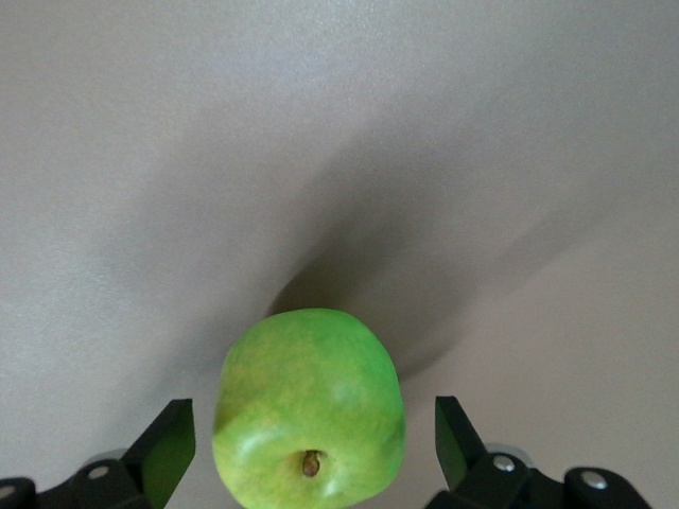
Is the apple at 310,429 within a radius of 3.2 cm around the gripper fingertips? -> yes
